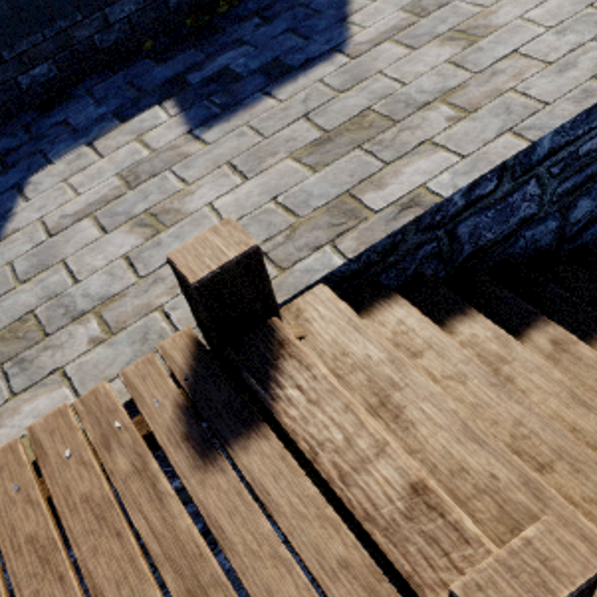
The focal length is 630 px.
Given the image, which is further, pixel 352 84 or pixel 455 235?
pixel 352 84

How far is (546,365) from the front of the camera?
329 cm

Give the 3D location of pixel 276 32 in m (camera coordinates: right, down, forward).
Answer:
(-0.21, -2.16, 5.29)

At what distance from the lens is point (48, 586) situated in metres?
2.32

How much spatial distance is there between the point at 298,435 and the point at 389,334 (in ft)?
3.09

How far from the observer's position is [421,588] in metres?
2.13

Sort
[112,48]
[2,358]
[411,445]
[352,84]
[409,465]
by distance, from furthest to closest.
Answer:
1. [112,48]
2. [352,84]
3. [2,358]
4. [411,445]
5. [409,465]

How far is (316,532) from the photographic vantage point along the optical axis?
2.32m

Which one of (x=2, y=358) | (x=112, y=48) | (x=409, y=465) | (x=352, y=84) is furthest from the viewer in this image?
(x=112, y=48)

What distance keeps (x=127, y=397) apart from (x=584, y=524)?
78.4 inches

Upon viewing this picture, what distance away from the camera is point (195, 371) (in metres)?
2.90

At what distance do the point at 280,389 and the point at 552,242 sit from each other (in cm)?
262

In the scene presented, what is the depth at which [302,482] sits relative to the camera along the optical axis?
246 centimetres

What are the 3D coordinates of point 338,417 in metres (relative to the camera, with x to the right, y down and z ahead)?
(0.14, 0.48, 2.60)

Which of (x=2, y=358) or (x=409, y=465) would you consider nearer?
(x=409, y=465)

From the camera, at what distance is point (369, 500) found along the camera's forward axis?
235 cm

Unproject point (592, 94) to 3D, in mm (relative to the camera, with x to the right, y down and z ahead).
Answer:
(1624, -1153, 3960)

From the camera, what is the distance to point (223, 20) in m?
5.66

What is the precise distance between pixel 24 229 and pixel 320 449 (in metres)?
2.81

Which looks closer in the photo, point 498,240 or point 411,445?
point 411,445

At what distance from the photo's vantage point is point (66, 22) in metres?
5.19

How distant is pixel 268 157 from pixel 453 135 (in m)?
1.12

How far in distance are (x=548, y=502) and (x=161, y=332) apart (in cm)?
193
